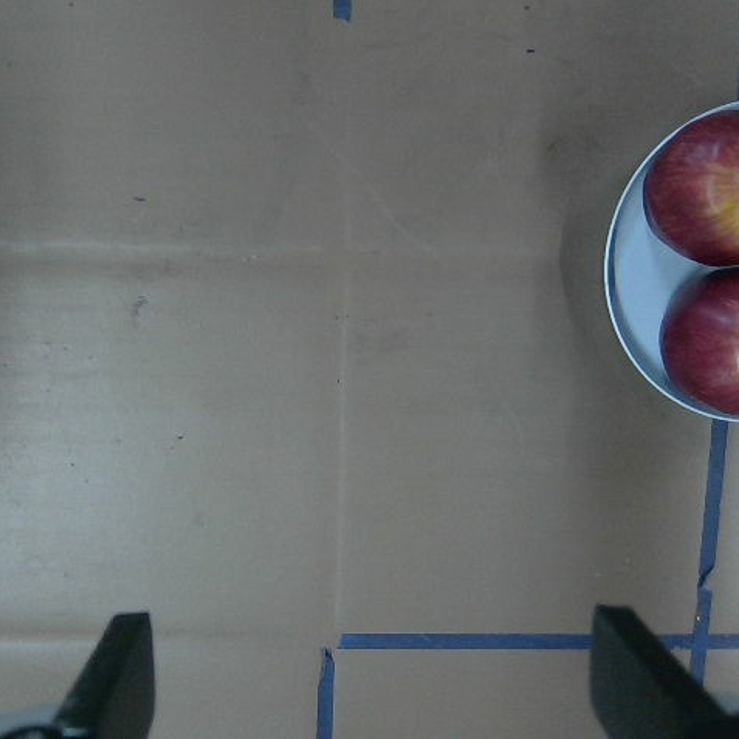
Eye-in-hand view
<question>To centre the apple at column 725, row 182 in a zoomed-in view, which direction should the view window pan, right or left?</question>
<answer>right</answer>
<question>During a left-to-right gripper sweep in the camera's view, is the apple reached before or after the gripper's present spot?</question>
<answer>after</answer>
